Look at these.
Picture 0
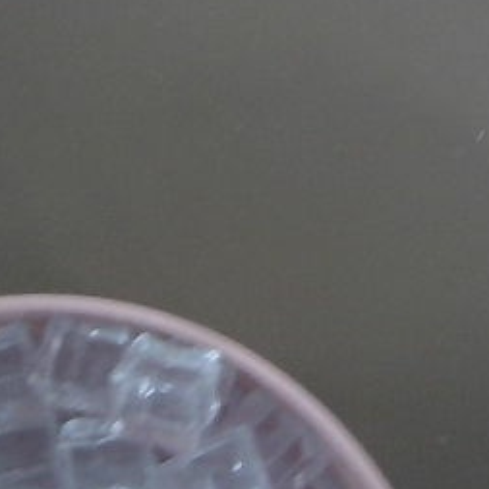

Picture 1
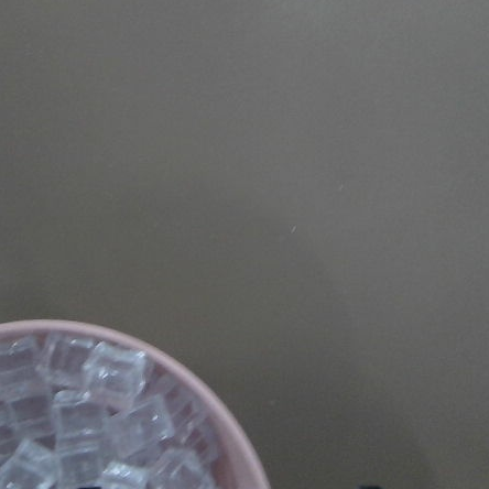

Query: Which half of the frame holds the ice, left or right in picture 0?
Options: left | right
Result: left
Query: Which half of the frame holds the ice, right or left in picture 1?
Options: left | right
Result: left
